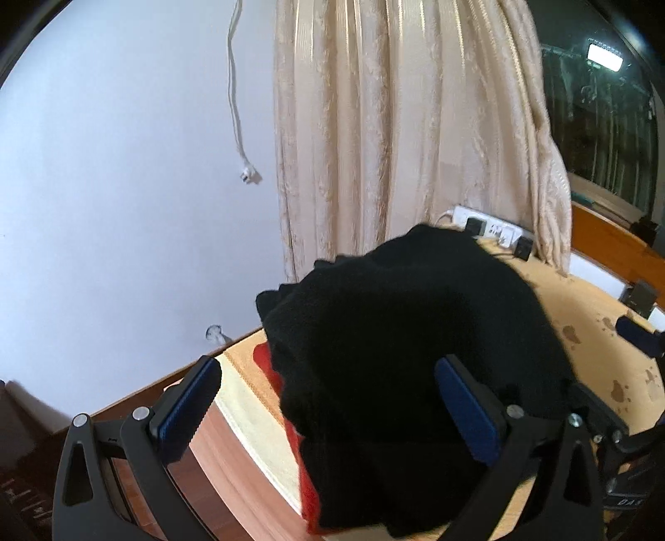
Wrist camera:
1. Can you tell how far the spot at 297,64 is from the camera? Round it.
around 56 centimetres
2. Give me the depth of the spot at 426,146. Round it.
around 51 centimetres
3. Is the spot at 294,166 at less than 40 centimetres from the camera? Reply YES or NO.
NO
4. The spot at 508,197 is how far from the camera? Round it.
around 46 centimetres
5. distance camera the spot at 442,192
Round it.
around 61 centimetres
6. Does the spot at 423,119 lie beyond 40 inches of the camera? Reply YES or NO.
NO
